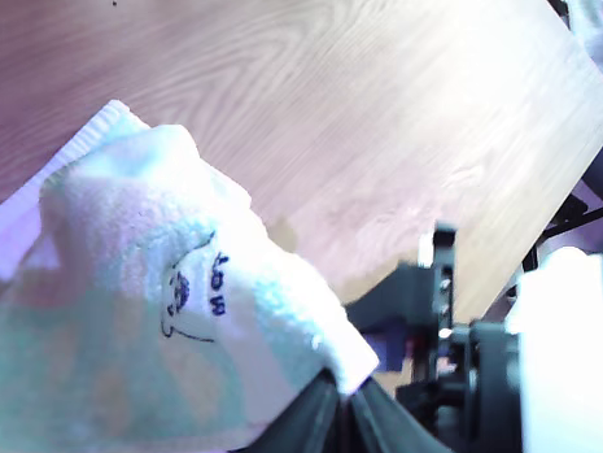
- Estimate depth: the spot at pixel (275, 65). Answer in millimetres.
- 485 mm.
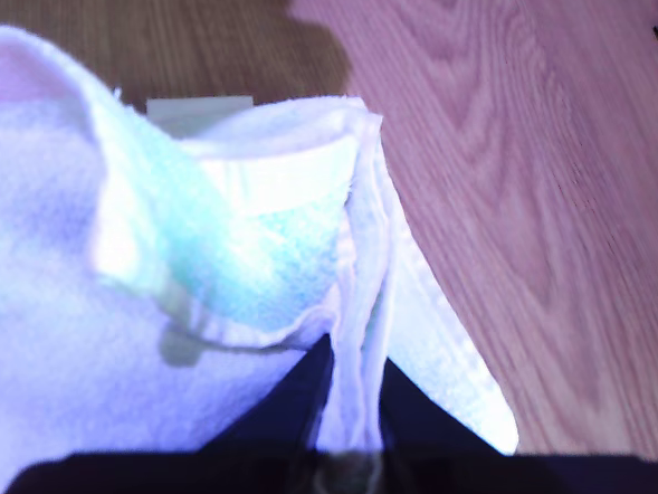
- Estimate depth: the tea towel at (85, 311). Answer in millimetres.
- 111 mm.
